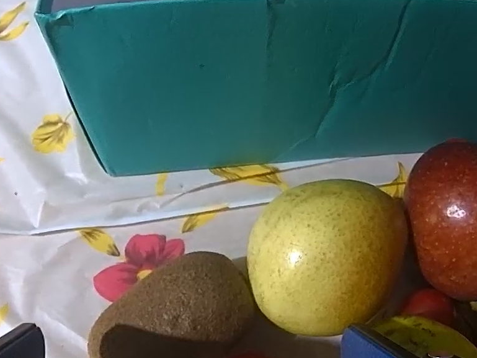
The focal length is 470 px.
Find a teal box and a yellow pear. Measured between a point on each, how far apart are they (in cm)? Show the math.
Teal box: at (314, 78), depth ~ 16.9 cm
Yellow pear: at (324, 254), depth ~ 15.6 cm
Offset in the image plane ~ 6.6 cm
Depth offset = 16.9 - 15.6 = 1.3 cm
Distance = sqrt(offset in the image plane**2 + depth offset**2) = sqrt(6.6**2 + 1.3**2) = 6.7 cm
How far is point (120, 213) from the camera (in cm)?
22.3
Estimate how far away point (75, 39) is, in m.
0.146
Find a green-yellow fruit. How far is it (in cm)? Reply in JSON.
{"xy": [431, 338], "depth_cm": 13.8}
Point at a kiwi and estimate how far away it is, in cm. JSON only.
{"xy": [174, 320], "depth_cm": 16.3}
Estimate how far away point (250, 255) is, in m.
0.174
